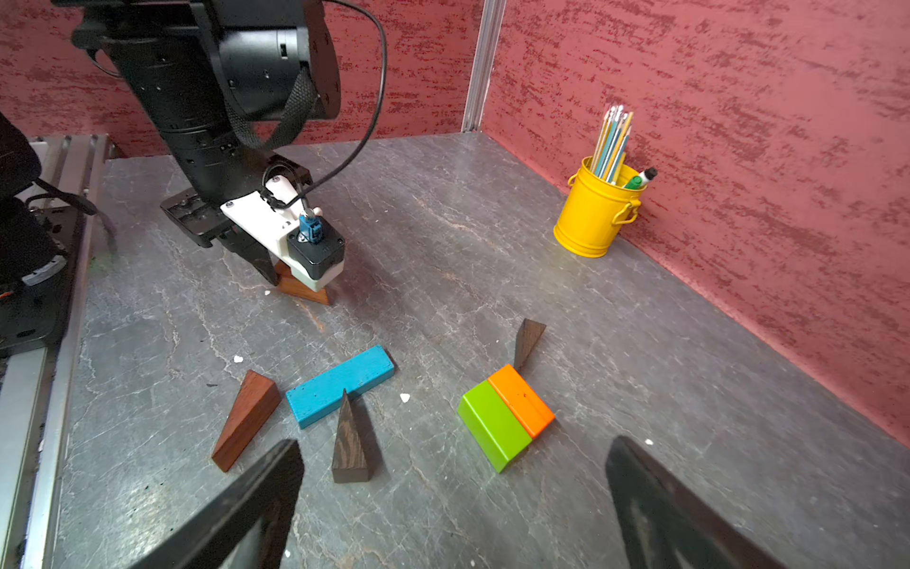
<question>sideways move needed to align with the orange block located at (x=529, y=408)?
[A] 7 cm to the right
[B] 7 cm to the left</question>
<answer>[A]</answer>
<question>teleop check: sideways distance from claw to the green block located at (x=500, y=435)?
[A] 4 cm to the left
[B] 4 cm to the right</question>
<answer>[B]</answer>
<question>In the approach direction, what's the distance between the fingertips and the green block located at (x=500, y=435)?
[A] 3 cm
[B] 12 cm
[C] 6 cm</question>
<answer>[B]</answer>
<question>What depth does the camera see the orange block located at (x=529, y=408) at?
[A] 16 cm
[B] 28 cm
[C] 10 cm</question>
<answer>[B]</answer>
